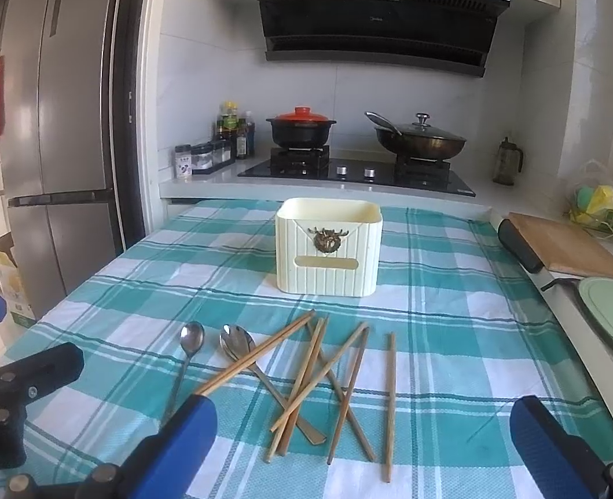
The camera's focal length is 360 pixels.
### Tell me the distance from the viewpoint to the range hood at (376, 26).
About 114.3 centimeters

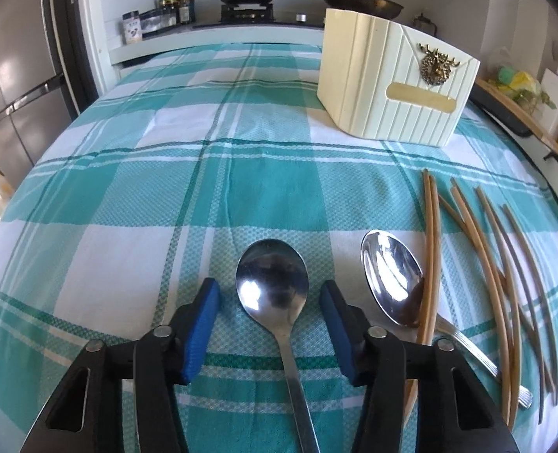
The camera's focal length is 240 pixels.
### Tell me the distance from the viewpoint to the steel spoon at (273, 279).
About 10.8 centimeters

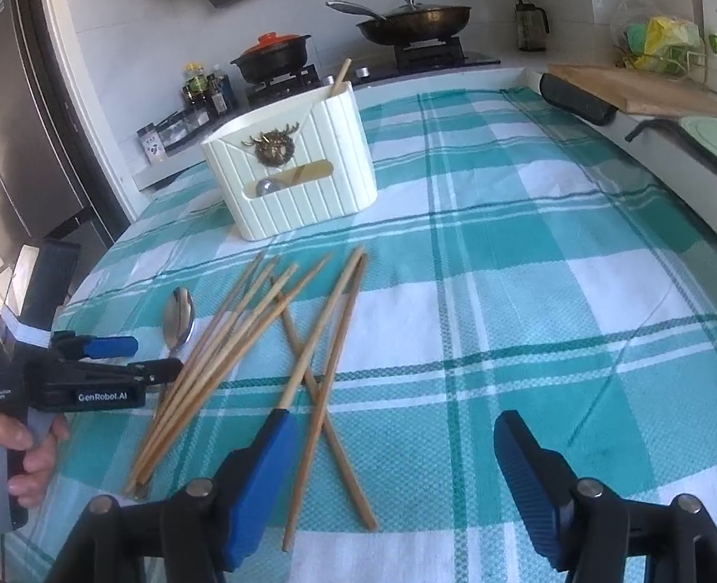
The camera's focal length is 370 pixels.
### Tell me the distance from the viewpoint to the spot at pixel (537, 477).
About 7.3 centimeters

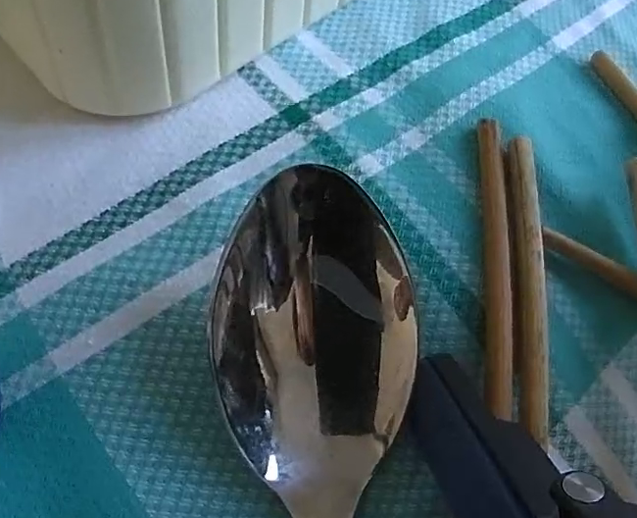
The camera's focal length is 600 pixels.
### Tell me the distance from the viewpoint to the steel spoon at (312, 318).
About 10.5 centimeters

